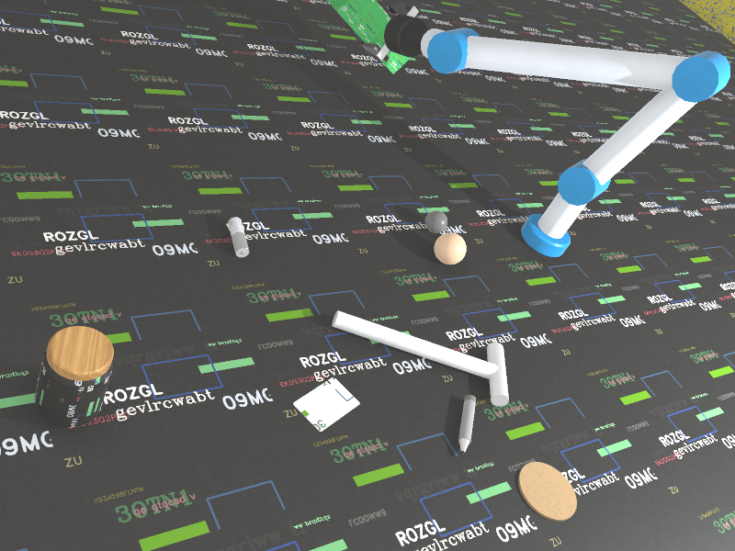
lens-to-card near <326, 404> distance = 3.4 feet.
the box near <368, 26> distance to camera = 5.3 feet.
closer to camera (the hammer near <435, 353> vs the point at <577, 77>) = The hammer near <435, 353>.
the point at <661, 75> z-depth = 4.3 feet.
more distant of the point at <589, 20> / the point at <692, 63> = The point at <589, 20>.
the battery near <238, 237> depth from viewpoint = 3.9 feet.
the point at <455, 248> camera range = 4.4 feet.
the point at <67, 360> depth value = 2.7 feet.
